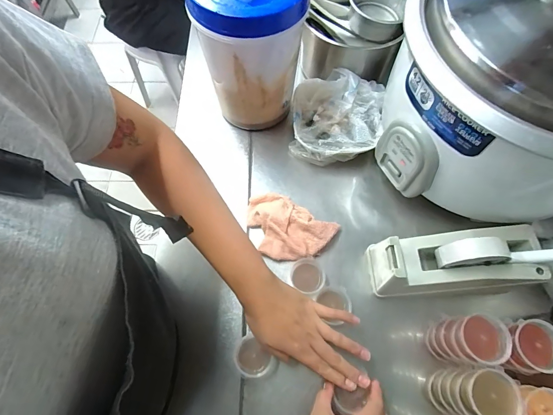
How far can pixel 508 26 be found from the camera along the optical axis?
0.318 metres

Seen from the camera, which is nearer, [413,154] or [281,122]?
[413,154]

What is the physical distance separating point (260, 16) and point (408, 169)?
0.909 feet

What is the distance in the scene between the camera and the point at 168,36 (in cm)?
117.9

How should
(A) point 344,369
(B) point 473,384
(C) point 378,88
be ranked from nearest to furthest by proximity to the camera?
1. (B) point 473,384
2. (A) point 344,369
3. (C) point 378,88

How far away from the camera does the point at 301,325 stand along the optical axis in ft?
1.279

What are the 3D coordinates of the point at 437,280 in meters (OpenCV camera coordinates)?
(0.209, 0.096, 0.415)

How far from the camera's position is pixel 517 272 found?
1.307 ft

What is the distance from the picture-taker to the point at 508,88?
0.311 metres

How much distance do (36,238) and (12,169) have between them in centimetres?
4.0

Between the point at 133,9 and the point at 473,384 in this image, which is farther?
the point at 133,9

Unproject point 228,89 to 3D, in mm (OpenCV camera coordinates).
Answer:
(-76, -185, 500)

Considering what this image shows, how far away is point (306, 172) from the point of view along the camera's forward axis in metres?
0.571

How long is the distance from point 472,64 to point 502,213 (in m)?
0.229

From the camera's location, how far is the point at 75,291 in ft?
0.622

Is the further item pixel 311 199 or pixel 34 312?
pixel 311 199

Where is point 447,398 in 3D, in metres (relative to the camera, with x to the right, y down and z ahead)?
(0.202, 0.225, 0.375)

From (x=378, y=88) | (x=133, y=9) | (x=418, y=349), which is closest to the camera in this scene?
(x=418, y=349)

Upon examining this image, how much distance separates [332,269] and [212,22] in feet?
1.246

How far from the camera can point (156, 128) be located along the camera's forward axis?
1.145ft

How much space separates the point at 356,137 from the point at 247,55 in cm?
22.0

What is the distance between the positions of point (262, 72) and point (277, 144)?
6.28 inches

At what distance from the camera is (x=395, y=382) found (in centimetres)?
54.9
